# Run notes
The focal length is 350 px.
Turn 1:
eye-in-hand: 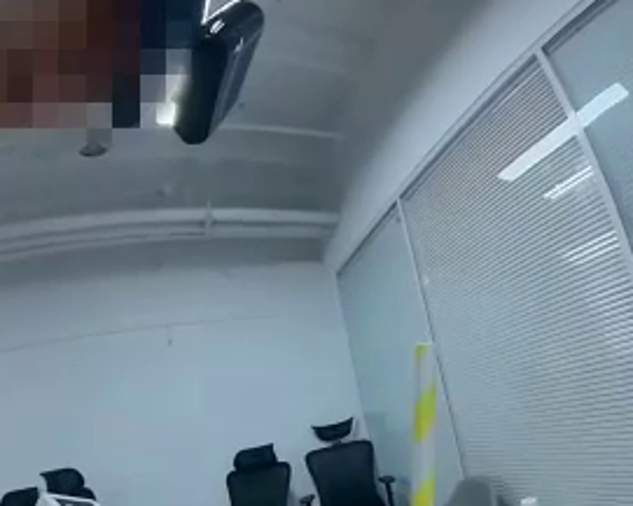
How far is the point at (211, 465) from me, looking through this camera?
about 231cm
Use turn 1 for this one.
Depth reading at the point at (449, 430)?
about 157cm
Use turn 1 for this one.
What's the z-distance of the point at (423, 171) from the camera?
about 191cm
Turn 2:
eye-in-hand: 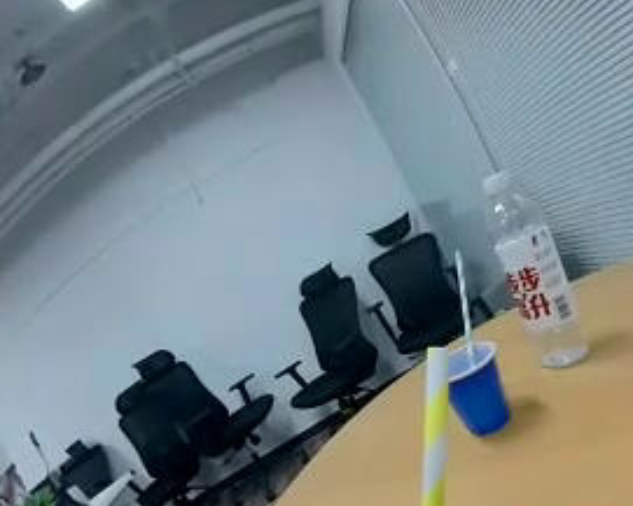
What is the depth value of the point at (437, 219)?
about 236cm
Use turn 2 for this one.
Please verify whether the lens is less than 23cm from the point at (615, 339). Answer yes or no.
no
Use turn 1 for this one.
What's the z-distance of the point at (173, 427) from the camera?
about 241cm
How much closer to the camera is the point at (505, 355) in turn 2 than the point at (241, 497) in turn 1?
166cm
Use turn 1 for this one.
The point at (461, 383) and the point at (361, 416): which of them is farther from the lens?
the point at (361, 416)
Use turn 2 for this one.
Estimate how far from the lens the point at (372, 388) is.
about 256cm
